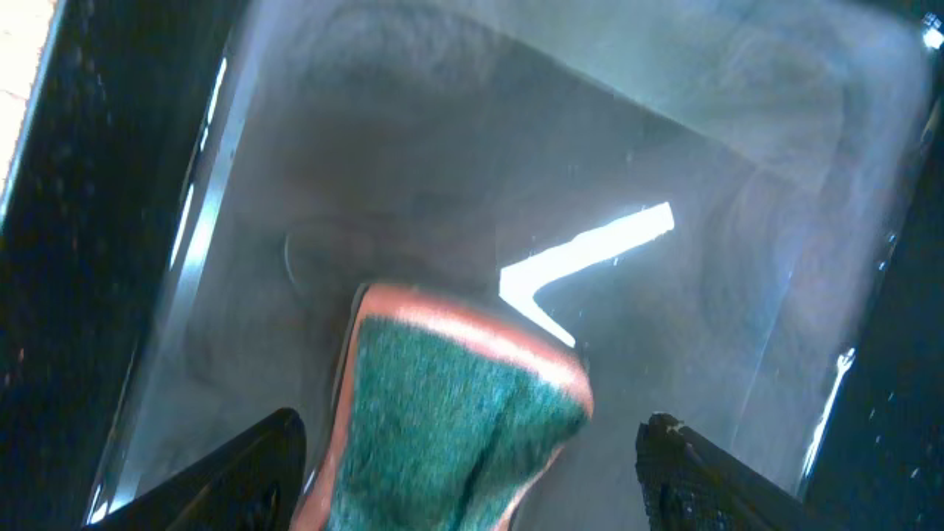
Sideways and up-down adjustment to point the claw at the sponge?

Left by 0 mm; up by 8 mm

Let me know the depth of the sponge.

93 mm

